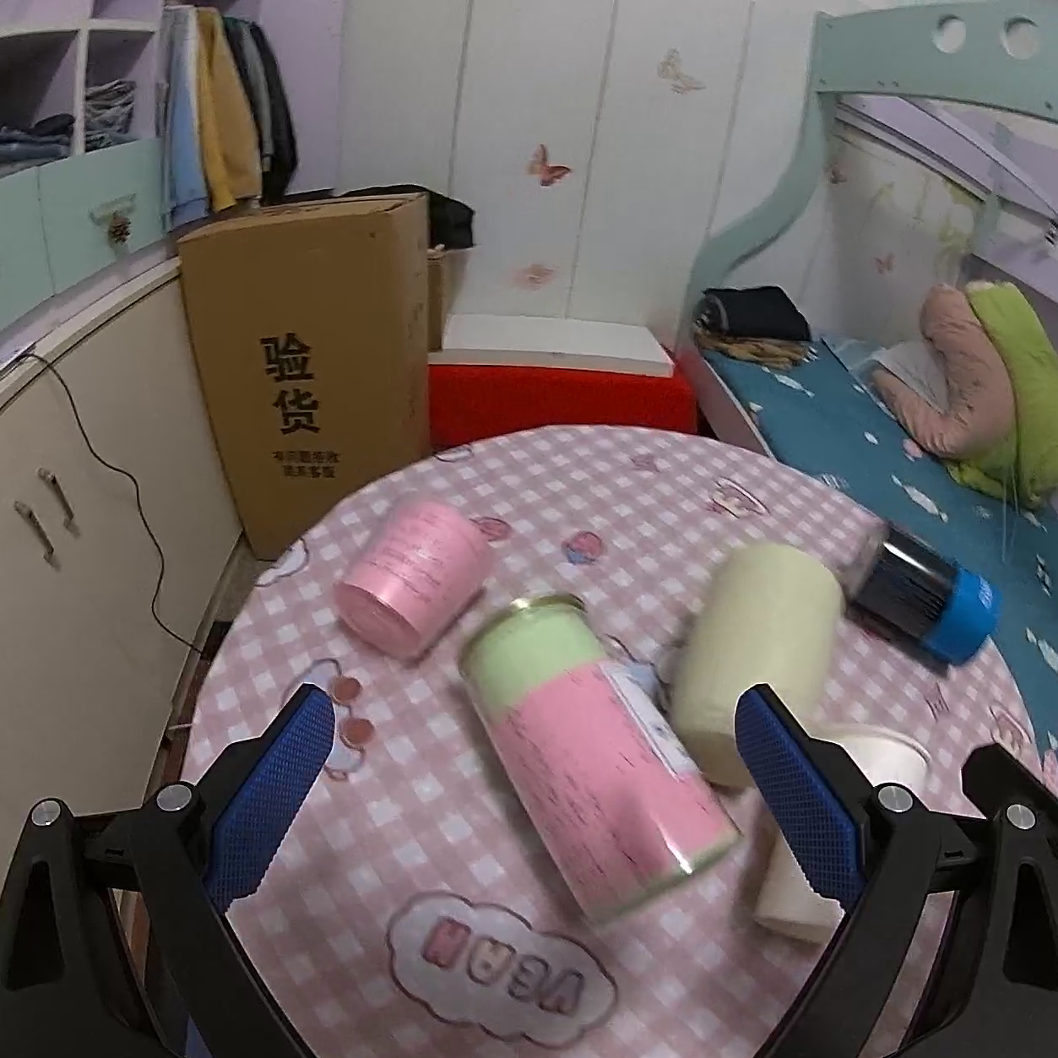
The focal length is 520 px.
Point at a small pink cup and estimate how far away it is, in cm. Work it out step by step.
Pixel: (428, 561)
Opposite edges: (368, 642), (462, 513)
Apparent size = √((462 - 368)² + (642 - 513)²) = 160 px
True size ≈ 8.3 cm
Distance = focal length × true size / apparent size = 520 × 8.3 / 160 = 27.0 cm
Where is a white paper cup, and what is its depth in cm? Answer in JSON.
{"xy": [789, 908], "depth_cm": 14.5}
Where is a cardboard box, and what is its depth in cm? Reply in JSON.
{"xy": [306, 302], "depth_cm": 78.1}
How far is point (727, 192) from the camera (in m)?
1.245
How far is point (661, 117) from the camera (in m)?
1.086
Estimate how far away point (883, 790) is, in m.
0.065
